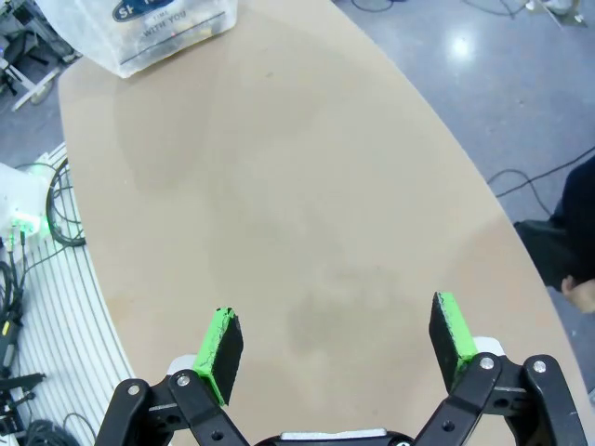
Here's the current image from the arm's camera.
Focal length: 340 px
Operator: quick q: the point at (229, 140) under 110 cm from the cam? Answer yes or no.
Robot: yes
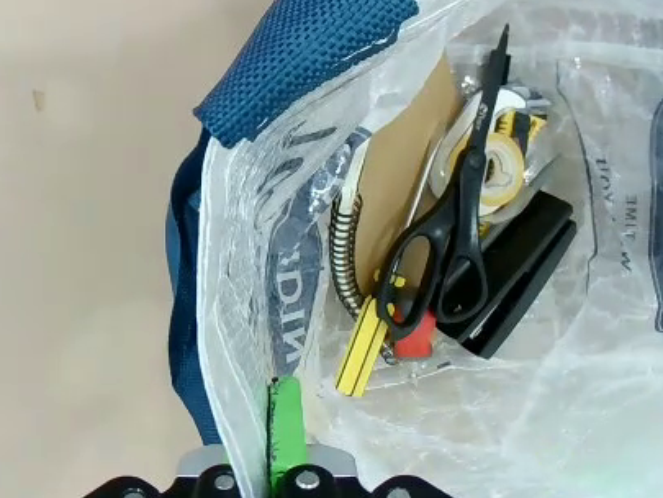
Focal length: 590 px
Operator: quick q: the point at (97, 246) under 20 cm from the cam? Answer yes or no.
Robot: no
